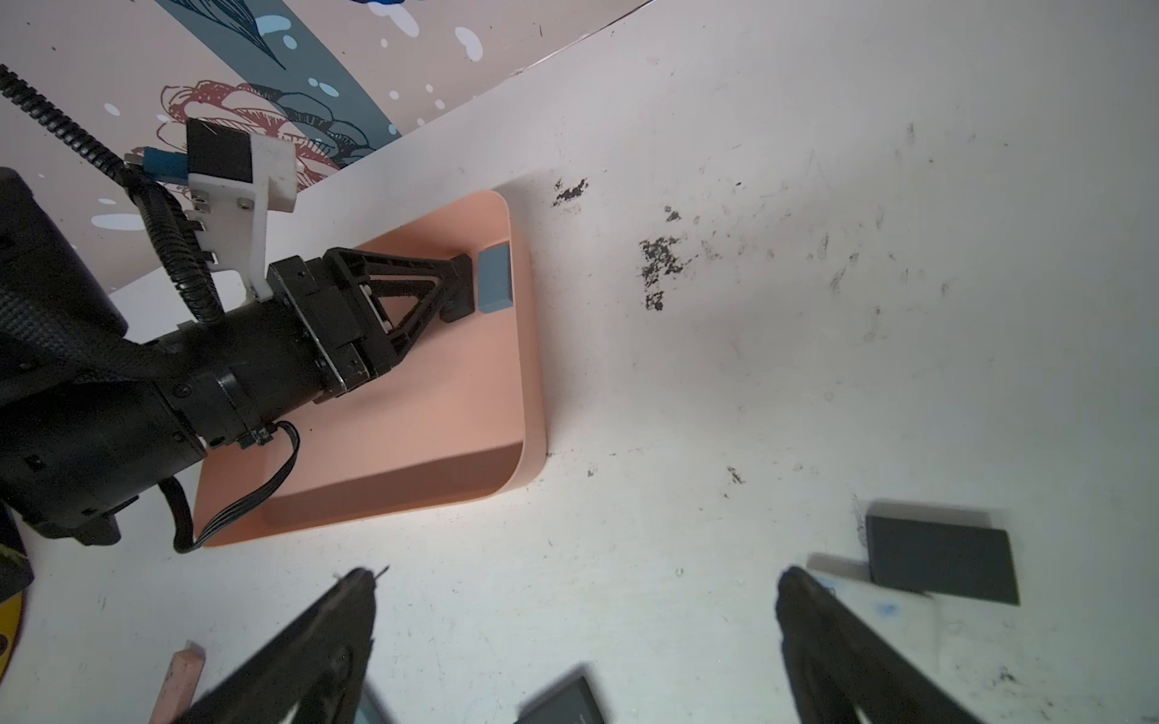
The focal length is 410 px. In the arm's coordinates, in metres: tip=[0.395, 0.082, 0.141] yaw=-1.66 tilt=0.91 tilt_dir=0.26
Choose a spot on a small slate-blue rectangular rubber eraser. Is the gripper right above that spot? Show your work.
Small slate-blue rectangular rubber eraser: pixel (497, 297)
Spot straight below the gripper: (678, 558)
Error right in the image ≈ -0.107 m
Error up in the image ≈ 0.150 m
Image right, in the arm's axes = (cos(yaw), sin(yaw)) = (cos(-1.66), sin(-1.66)) = (-0.089, -0.996)
Image up, in the arm's axes = (-sin(yaw), cos(yaw)) = (0.996, -0.089)
Move = error right × image right + error up × image up = -0.107 × (-0.089, -0.996) + 0.150 × (0.996, -0.089) = (0.159, 0.093) m
Target = tip + move = (0.395, 0.082) + (0.159, 0.093) = (0.554, 0.175) m
Distance to move = √(0.159² + 0.093²) = 0.184 m
Lined up (within 0.02 m)? 0.184 ≥ 0.02, so no
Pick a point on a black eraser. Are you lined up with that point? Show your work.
Black eraser: pixel (923, 556)
Spot straight below the gripper: (678, 558)
Error right in the image ≈ 0.099 m
Error up in the image ≈ 0.005 m
Image right, in the arm's axes = (cos(yaw), sin(yaw)) = (cos(-1.66), sin(-1.66)) = (-0.089, -0.996)
Image up, in the arm's axes = (-sin(yaw), cos(yaw)) = (0.996, -0.089)
Move = error right × image right + error up × image up = 0.099 × (-0.089, -0.996) + 0.005 × (0.996, -0.089) = (-0.004, -0.099) m
Target = tip + move = (0.395, 0.082) + (-0.004, -0.099) = (0.391, -0.017) m
Distance to move = √((-0.004)² + (-0.099)²) = 0.099 m
Lined up (within 0.02 m)? 0.099 ≥ 0.02, so no
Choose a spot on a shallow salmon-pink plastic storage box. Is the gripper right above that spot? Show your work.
Shallow salmon-pink plastic storage box: pixel (436, 435)
Spot straight below the gripper: (678, 558)
Error right in the image ≈ -0.156 m
Error up in the image ≈ 0.067 m
Image right, in the arm's axes = (cos(yaw), sin(yaw)) = (cos(-1.66), sin(-1.66)) = (-0.089, -0.996)
Image up, in the arm's axes = (-sin(yaw), cos(yaw)) = (0.996, -0.089)
Move = error right × image right + error up × image up = -0.156 × (-0.089, -0.996) + 0.067 × (0.996, -0.089) = (0.081, 0.149) m
Target = tip + move = (0.395, 0.082) + (0.081, 0.149) = (0.476, 0.231) m
Distance to move = √(0.081² + 0.149²) = 0.170 m
Lined up (within 0.02 m)? 0.170 ≥ 0.02, so no
